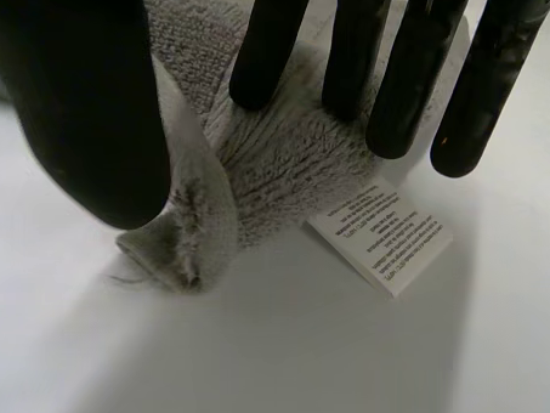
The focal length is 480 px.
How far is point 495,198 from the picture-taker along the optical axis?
0.267m

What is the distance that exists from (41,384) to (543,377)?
192 millimetres

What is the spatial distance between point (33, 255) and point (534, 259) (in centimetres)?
23.3

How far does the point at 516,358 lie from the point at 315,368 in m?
0.089

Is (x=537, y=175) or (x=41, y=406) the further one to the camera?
(x=537, y=175)

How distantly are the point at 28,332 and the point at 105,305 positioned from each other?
0.026 meters

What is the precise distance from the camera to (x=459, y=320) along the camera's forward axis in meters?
0.206

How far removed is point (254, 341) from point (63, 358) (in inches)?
2.62

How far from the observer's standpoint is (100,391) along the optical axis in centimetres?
16.3

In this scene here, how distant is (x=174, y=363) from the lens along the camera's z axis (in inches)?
6.80

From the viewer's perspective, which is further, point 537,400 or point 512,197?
point 512,197

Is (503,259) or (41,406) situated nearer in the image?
(41,406)

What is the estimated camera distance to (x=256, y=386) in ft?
0.566

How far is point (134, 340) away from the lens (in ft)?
0.577

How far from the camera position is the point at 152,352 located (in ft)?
0.571

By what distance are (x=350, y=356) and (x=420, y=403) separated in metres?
0.031

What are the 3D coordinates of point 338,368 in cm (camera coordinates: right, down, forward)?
(2.4, 6.1, 18.2)

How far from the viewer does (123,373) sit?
168 millimetres

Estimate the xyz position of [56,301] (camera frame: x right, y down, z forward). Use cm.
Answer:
(-8.1, 3.5, 18.0)

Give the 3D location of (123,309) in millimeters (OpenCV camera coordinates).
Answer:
(-57, 38, 182)

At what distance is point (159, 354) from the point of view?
0.571 ft
